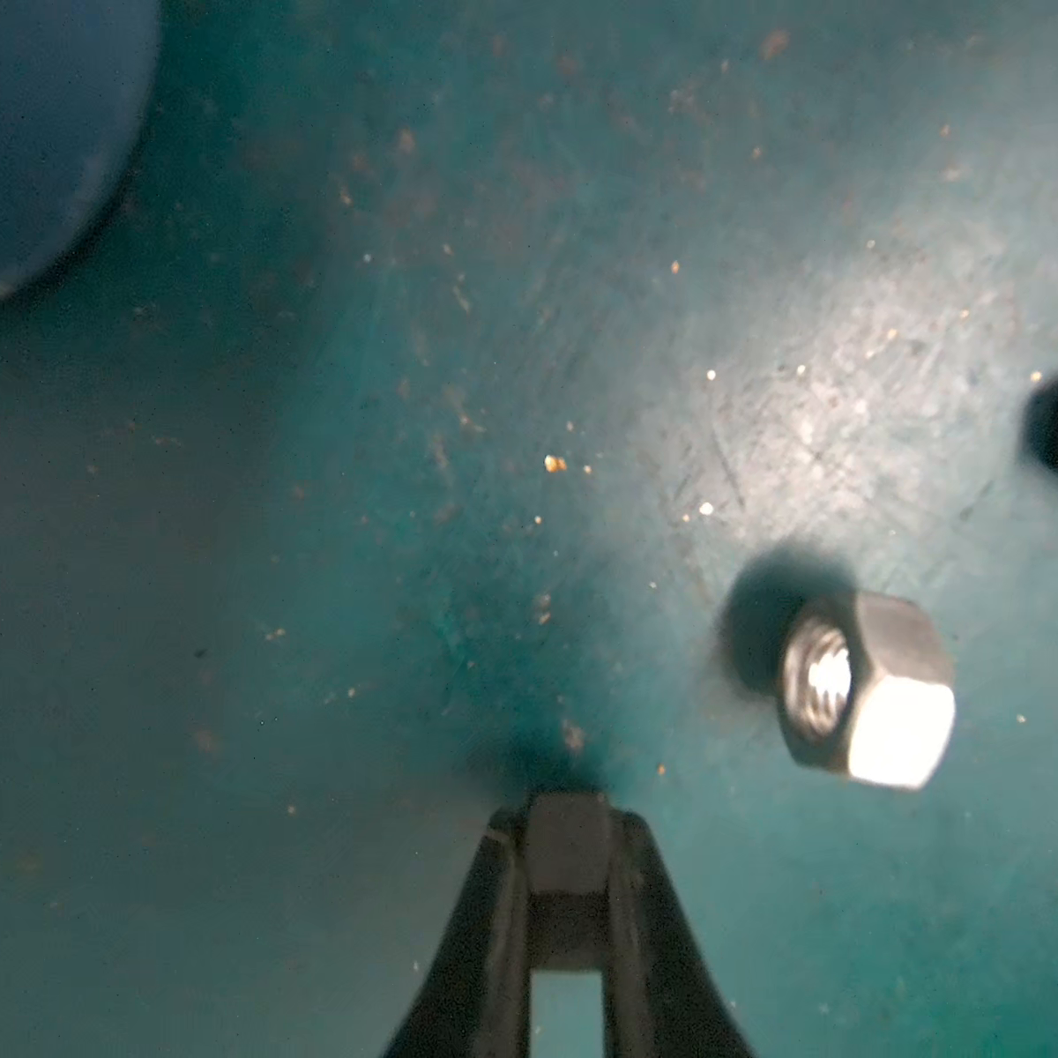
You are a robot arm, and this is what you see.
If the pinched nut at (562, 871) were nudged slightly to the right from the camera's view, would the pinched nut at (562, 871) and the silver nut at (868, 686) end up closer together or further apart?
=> Closer together
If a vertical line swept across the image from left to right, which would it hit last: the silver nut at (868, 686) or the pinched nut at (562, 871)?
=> The silver nut
